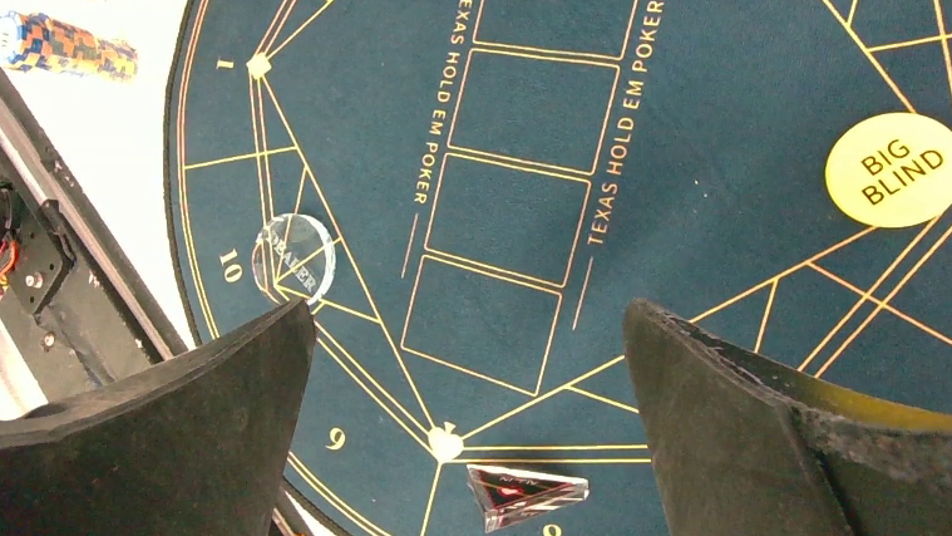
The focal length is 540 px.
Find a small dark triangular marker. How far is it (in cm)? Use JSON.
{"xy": [517, 493], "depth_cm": 27.1}
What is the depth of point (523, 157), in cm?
30.8
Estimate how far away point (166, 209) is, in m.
0.42
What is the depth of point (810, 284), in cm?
25.2
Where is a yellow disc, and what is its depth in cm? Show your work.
Pixel: (897, 156)
Endpoints: (896, 113), (896, 226)
Size in pixels = 226 - 113 = 113 px
Real size ≈ 5.0 cm
Distance = focal length × real size / size in pixels = 540 × 5.0 / 113 = 23.9 cm
